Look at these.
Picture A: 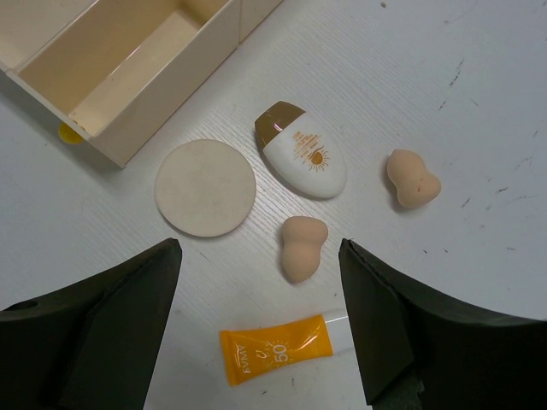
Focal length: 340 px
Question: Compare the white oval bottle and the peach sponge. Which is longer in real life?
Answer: The white oval bottle

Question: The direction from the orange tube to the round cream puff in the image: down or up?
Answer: Up

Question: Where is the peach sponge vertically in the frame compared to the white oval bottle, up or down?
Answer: Down

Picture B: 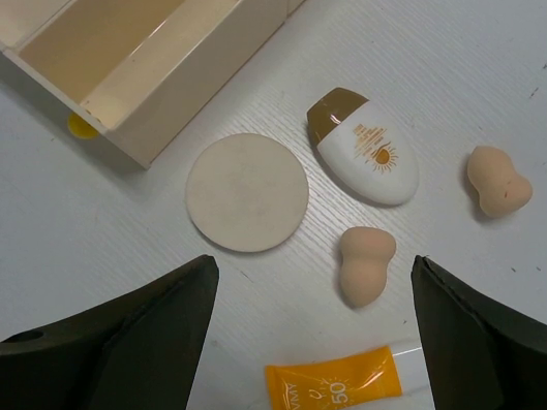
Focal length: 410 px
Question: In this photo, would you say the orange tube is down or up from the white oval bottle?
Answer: Down

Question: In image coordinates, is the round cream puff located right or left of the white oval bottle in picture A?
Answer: Left

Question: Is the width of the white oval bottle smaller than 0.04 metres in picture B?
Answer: No

